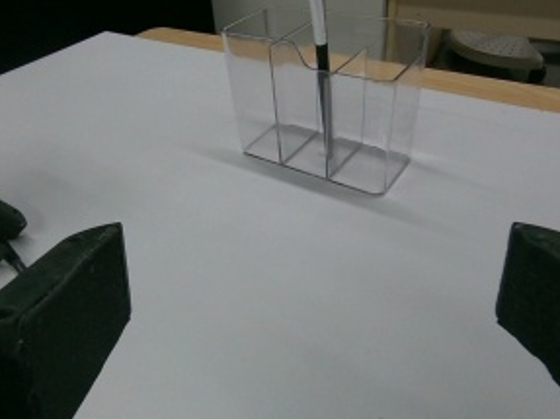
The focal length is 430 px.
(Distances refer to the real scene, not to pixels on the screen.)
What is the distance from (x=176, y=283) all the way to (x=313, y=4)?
6.96 inches

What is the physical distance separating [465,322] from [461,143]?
0.17 metres

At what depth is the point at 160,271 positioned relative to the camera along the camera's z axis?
0.26 meters

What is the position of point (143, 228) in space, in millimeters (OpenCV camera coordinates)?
(-95, 14, 293)

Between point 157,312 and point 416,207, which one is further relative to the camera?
point 416,207

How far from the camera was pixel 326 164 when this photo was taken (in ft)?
1.01

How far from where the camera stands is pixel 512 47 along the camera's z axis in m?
1.72

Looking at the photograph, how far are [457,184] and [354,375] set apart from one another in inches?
6.64

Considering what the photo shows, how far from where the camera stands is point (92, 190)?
33.5 centimetres

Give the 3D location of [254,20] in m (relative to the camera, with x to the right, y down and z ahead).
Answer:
(-0.019, -0.141, 0.317)

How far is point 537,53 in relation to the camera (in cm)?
168.5

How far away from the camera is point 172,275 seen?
25.8 cm

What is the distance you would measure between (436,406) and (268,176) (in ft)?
0.65

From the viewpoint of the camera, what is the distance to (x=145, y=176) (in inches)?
13.52

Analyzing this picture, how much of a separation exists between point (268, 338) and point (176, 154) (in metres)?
0.20

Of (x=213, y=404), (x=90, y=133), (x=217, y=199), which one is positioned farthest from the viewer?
(x=90, y=133)

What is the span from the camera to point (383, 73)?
0.979 feet

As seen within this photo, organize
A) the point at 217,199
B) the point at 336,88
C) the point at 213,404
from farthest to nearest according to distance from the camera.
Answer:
the point at 217,199
the point at 336,88
the point at 213,404

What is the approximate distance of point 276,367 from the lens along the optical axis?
207mm

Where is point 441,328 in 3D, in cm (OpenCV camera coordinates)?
(8.2, 6.1, 21.6)

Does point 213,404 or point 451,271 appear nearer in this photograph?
point 213,404

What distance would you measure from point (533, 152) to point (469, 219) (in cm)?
10.0

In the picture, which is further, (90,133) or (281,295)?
(90,133)
